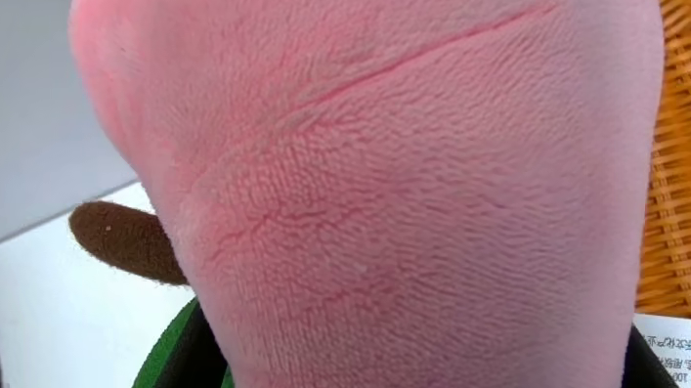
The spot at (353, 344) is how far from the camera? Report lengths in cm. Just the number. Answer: 6
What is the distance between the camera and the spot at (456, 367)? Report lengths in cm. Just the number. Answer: 6
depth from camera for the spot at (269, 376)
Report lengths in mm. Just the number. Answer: 65
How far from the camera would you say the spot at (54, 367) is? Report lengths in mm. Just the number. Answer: 377
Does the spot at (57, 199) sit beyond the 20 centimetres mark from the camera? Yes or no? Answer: Yes
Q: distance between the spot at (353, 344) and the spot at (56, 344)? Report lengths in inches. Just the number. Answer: 15
